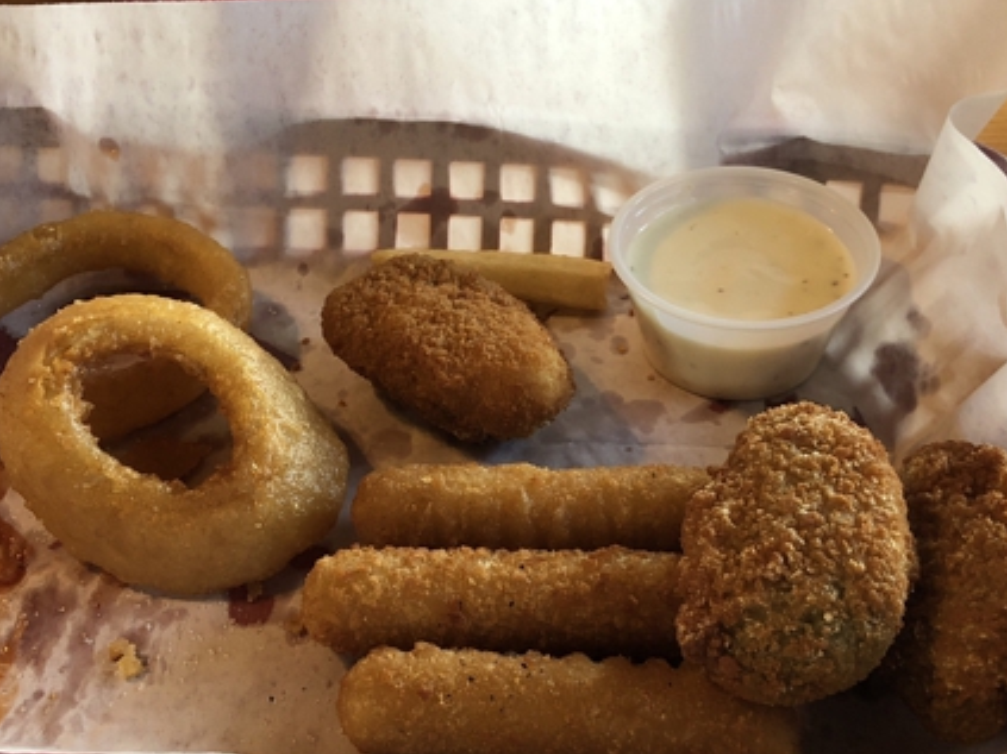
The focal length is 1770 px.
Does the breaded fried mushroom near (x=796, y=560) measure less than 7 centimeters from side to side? yes
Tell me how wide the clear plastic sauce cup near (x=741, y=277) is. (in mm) around 62 millimeters
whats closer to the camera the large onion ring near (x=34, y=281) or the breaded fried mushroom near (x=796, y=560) the breaded fried mushroom
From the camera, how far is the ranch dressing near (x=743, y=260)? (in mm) around 434 millimeters
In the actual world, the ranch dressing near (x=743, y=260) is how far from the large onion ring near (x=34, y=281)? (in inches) around 7.0 inches
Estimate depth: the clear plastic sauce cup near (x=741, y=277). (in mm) around 431 millimeters
